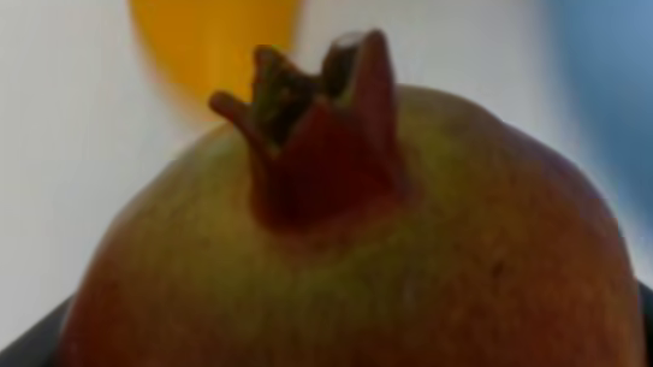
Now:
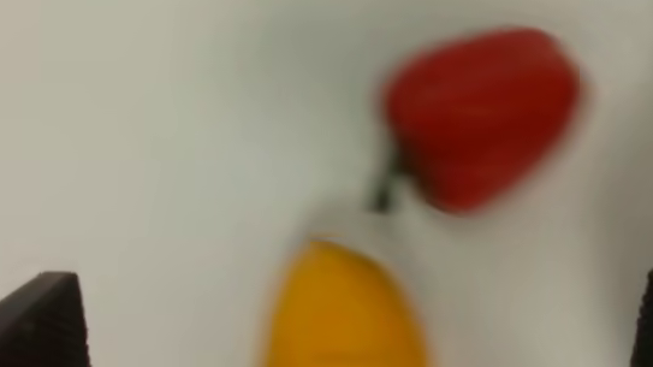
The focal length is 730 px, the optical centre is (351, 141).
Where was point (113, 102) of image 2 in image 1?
out of view
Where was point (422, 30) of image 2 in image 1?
out of view
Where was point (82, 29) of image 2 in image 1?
out of view
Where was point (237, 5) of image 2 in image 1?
out of view
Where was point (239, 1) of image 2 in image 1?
out of view
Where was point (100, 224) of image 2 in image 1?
out of view
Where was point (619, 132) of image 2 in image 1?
out of view
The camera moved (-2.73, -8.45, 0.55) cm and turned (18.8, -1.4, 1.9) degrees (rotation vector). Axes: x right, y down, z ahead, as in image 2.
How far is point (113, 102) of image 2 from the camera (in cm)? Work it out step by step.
In image 1: out of view, so can't triangulate
Estimated depth ≈ 34.2 cm
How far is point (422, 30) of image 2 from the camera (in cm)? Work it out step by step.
In image 1: out of view, so can't triangulate
Estimated depth ≈ 33.1 cm
